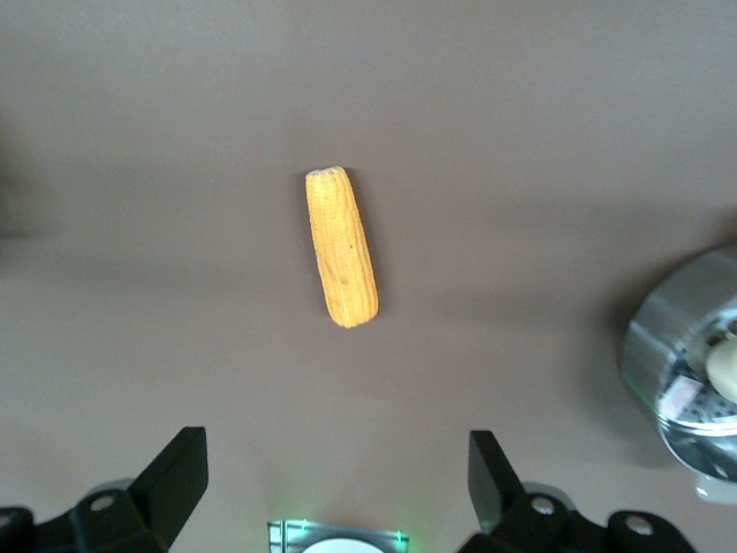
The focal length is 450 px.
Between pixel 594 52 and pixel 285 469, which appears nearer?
pixel 594 52

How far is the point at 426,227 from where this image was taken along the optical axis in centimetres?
43.9

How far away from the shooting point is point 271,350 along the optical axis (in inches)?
19.88

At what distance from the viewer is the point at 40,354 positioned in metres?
0.527

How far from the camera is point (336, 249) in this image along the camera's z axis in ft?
1.327

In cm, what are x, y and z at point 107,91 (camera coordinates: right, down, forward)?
(-24.3, -17.2, 40.7)

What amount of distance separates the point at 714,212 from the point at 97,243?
0.616m

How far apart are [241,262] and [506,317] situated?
0.284 meters

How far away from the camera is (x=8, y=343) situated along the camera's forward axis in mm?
524

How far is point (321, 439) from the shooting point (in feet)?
1.803

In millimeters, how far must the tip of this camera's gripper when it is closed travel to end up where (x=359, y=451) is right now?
419

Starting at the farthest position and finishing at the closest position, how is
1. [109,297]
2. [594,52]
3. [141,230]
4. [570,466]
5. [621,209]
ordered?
1. [570,466]
2. [109,297]
3. [141,230]
4. [621,209]
5. [594,52]

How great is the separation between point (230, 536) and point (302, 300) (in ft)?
1.295

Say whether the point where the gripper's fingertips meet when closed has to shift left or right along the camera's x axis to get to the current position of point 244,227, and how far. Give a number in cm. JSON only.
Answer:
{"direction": "left", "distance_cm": 11.7}

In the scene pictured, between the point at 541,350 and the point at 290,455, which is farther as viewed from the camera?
the point at 290,455

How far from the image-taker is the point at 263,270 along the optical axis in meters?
0.467

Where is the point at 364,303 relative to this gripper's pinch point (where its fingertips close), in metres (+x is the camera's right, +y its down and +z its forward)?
(0.004, -0.036, 0.262)

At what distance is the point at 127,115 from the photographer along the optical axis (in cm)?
41.5

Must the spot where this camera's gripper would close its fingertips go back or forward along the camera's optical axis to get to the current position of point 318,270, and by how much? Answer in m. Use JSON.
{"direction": "forward", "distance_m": 0.299}

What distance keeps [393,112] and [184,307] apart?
0.303m

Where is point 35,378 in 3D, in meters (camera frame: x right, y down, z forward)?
(-0.412, 0.123, 0.541)

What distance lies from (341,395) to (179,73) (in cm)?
37.2

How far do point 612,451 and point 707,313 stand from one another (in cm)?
23.9

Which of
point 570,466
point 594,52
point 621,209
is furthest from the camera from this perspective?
point 570,466

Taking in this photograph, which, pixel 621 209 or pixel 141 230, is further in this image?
pixel 141 230

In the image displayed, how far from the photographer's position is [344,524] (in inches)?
23.83

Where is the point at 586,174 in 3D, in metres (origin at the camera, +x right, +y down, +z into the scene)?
(0.199, -0.096, 0.410)
